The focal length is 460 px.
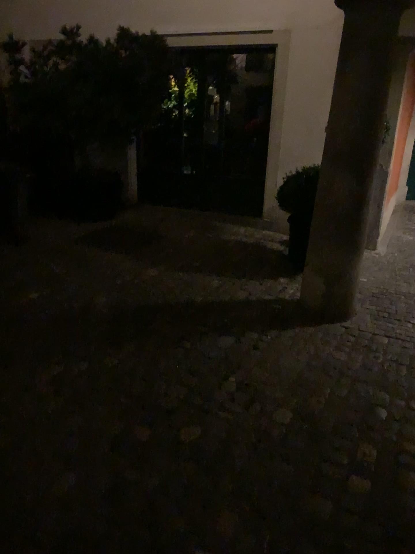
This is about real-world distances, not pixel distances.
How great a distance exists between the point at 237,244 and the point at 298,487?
3.31 m

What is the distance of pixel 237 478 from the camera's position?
191cm

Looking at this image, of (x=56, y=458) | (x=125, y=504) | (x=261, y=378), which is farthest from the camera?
(x=261, y=378)

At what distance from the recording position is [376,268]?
15.0 ft

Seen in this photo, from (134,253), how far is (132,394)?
2286 mm

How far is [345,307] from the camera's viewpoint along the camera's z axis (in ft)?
11.2

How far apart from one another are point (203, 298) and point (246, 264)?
0.94 meters

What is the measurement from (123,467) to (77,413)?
1.43 feet

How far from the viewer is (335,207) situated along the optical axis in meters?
3.16

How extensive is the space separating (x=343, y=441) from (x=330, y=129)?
6.56 ft

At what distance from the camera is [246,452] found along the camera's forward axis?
2062 millimetres

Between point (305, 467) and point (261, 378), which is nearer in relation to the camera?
point (305, 467)

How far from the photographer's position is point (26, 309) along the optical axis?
10.6ft

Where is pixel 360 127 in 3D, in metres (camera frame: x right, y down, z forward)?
(1.01, -0.94, 3.01)

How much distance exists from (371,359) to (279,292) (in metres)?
1.11

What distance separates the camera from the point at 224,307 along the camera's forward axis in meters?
3.53

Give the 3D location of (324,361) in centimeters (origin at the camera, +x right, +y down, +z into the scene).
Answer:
(74, 57, 288)

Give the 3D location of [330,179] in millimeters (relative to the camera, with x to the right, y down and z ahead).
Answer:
(847, -622, 3131)

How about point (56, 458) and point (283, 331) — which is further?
point (283, 331)

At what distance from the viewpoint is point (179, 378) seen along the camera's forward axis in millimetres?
2578

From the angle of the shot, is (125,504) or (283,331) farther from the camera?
(283,331)

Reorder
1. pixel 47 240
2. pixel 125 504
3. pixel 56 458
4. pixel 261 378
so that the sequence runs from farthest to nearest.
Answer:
pixel 47 240
pixel 261 378
pixel 56 458
pixel 125 504

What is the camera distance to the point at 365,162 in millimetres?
3123
